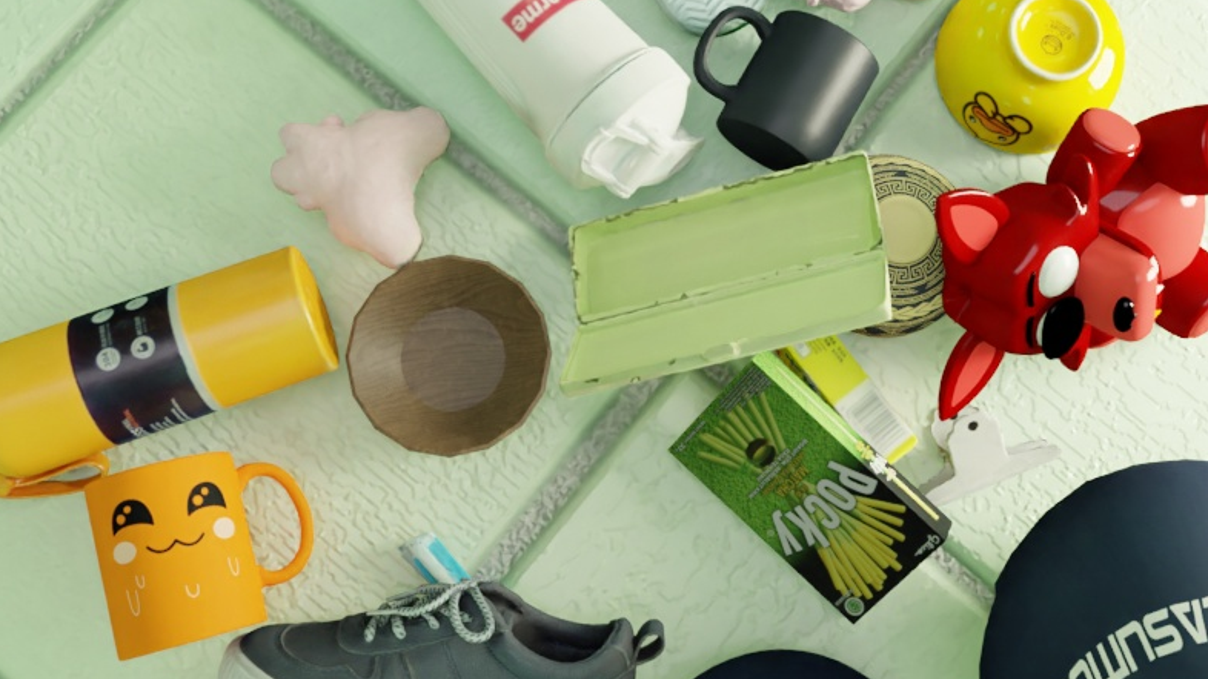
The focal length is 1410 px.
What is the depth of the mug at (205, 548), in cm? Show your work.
Endpoints: (100, 571), (313, 518)
True size ≈ 12.1 cm
Size in the image = sqrt((313 - 100)^2 + (571 - 518)^2) = 219 px
Depth = focal length * true size / size in the image = 1410 * 12.1 / 219 = 77.9 cm
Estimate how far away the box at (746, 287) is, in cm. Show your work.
Endpoints: (576, 310), (882, 234)
True size ≈ 17.8 cm
Size in the image = sqrt((882 - 576)^2 + (310 - 234)^2) = 315 px
Depth = focal length * true size / size in the image = 1410 * 17.8 / 315 = 79.7 cm
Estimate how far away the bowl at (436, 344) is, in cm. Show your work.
Endpoints: (346, 355), (551, 355)
True size ≈ 12.0 cm
Size in the image = 551 - 346 = 205 px
Depth = focal length * true size / size in the image = 1410 * 12.0 / 205 = 82.5 cm
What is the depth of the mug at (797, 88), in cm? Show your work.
Endpoints: (699, 38), (851, 121)
True size ≈ 10.4 cm
Size in the image = sqrt((851 - 699)^2 + (121 - 38)^2) = 173 px
Depth = focal length * true size / size in the image = 1410 * 10.4 / 173 = 84.8 cm
